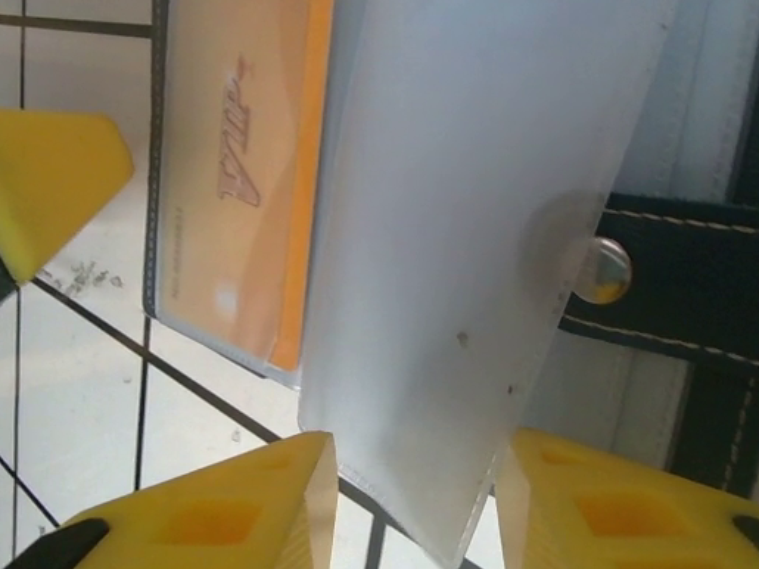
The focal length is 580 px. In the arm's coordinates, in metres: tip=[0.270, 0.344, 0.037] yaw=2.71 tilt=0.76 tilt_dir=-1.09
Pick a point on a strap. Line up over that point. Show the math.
Strap: pixel (746, 291)
Going straight down, the gripper lands at: (436, 448)
Offset right in the picture ≈ 0.044 m
Offset up in the picture ≈ 0.028 m
Picture right, in the arm's axes = (cos(yaw), sin(yaw)) = (cos(2.71), sin(2.71)) = (-0.908, 0.418)
Picture up, in the arm's axes = (-sin(yaw), cos(yaw)) = (-0.418, -0.908)
Move = offset right · picture right + offset up · picture up = 0.044 · (-0.908, 0.418) + 0.028 · (-0.418, -0.908) = (-0.052, -0.007) m
New position = tip + move = (0.270, 0.344) + (-0.052, -0.007) = (0.218, 0.337) m
Length of the move = √((-0.052)² + (-0.007)²) = 0.052 m
Lined up already (within 0.02 m)? 0.052 ≥ 0.02, so no
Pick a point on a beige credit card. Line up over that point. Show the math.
Beige credit card: pixel (248, 53)
Going straight down, the gripper lands at: (436, 448)
Offset right in the picture ≈ -0.053 m
Offset up in the picture ≈ 0.078 m
Picture right, in the arm's axes = (cos(yaw), sin(yaw)) = (cos(2.71), sin(2.71)) = (-0.908, 0.418)
Picture up, in the arm's axes = (-sin(yaw), cos(yaw)) = (-0.418, -0.908)
Move = offset right · picture right + offset up · picture up = -0.053 · (-0.908, 0.418) + 0.078 · (-0.418, -0.908) = (0.016, -0.093) m
New position = tip + move = (0.270, 0.344) + (0.016, -0.093) = (0.286, 0.251) m
Length of the move = √(0.016² + (-0.093)²) = 0.094 m
Lined up already (within 0.02 m)? 0.094 ≥ 0.02, so no
